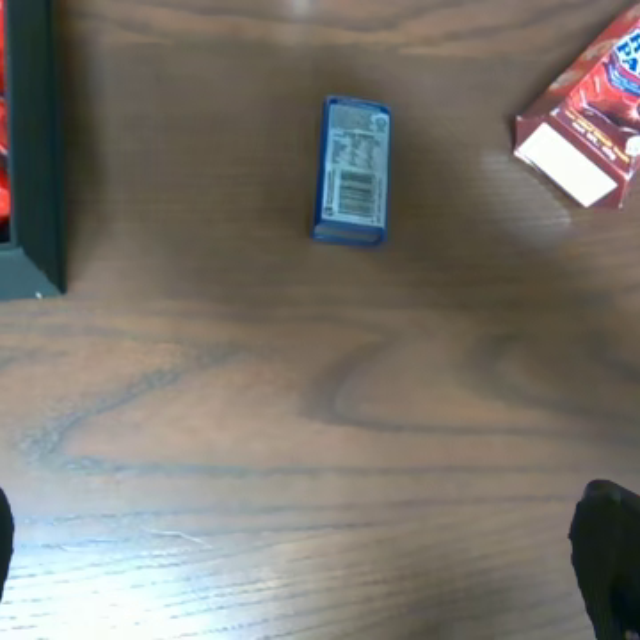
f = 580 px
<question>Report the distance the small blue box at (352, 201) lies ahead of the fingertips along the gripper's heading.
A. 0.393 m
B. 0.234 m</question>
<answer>B</answer>
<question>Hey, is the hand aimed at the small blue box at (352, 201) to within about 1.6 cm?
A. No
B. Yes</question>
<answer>A</answer>
